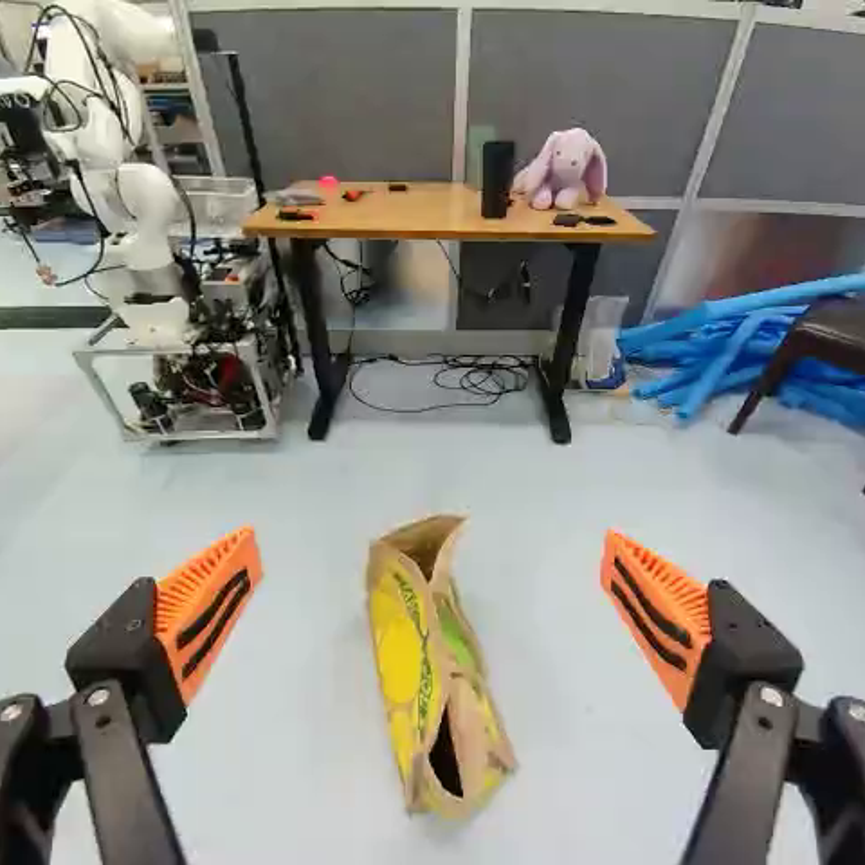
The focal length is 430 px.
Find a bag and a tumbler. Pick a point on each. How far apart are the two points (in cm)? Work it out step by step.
Bag: at (404, 656), depth ≈ 82.6 cm
Tumbler: at (496, 181), depth ≈ 113.2 cm
Gap in the image plane ≈ 113.0 cm
Depth gap = 113.2 - 82.6 = 30.6 cm
Straight-line distance = √(gap in the image plane² + depth gap²) = √(113.0² + 30.6²) = 117.1 cm
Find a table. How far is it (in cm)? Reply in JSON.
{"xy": [424, 218], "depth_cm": 117.0}
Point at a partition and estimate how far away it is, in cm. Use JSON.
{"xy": [332, 74], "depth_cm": 130.9}
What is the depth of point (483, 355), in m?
1.980
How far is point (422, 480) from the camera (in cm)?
139.4
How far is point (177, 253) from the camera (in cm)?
112.7
